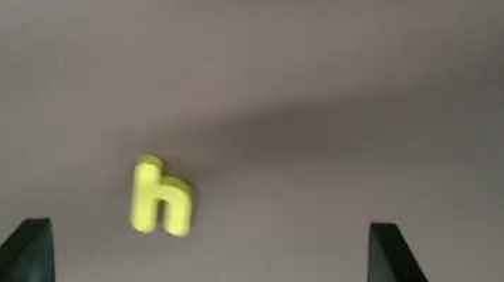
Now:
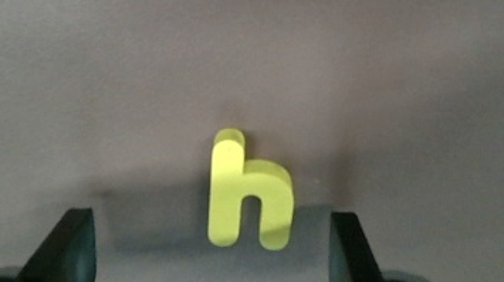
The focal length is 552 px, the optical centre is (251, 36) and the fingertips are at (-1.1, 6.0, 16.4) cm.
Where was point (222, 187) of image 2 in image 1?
[142, 193]
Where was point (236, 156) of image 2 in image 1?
[152, 173]
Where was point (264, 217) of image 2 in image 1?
[172, 214]
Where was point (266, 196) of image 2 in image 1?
[173, 201]
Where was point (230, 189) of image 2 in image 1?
[148, 194]
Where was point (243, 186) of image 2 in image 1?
[157, 193]
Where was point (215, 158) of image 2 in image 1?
[136, 173]
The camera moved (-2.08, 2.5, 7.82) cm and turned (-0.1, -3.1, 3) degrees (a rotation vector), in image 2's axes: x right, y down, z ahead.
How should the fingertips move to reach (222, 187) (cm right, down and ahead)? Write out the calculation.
In image 1: (142, 193)
Lens distortion: small
Corrected for the turn = (142, 193) rotated by (0.1, 3.1, -3) degrees = (181, 195)
Disparity in x = 181 - 222 = -41 px
Pixels from centre = 181 - 251 = -70 px
Depth = (focal length * move right - pixels from centre * move ahead) / disparity = (552 * (-2.08) - (-70) * 7.82) / (-41) = (-1148.16 - (-547.4)) / (-41) = -600.76 / (-41) = 14.7 cm
Right of the camera = (x - centre x) * depth / focal length = (222 - 251) * 14.7 / 552 = -0.8 cm
Down from the camera = (y - centre y) * depth / focal length = (187 - 36) * 14.7 / 552 = 4.0 cm
Offset = (right, down, depth) - fingertips = (-0.8, 4.0, 14.7) - (-1.1, 6.0, 16.4) = (0.3, -2.0, -1.7) cm
Is that point where the fingertips would close? no
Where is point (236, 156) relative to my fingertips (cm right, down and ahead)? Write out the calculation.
In image 1: (152, 173)
Lens distortion: small
Corrected for the turn = (152, 173) rotated by (0.1, 3.1, -3) degrees = (190, 175)
Disparity in x = 190 - 236 = -46 px
Pixels from centre = 190 - 251 = -61 px
Depth = (focal length * move right - pixels from centre * move ahead) / disparity = (552 * (-2.08) - (-61) * 7.82) / (-46) = (-1148.16 - (-477.02)) / (-46) = -671.14 / (-46) = 14.6 cm
Right of the camera = (x - centre x) * depth / focal length = (236 - 251) * 14.6 / 552 = -0.4 cm
Down from the camera = (y - centre y) * depth / focal length = (156 - 36) * 14.6 / 552 = 3.2 cm
Offset = (right, down, depth) - fingertips = (-0.4, 3.2, 14.6) - (-1.1, 6.0, 16.4) = (0.7, -2.8, -1.8) cm
Is that point where the fingertips would close? no
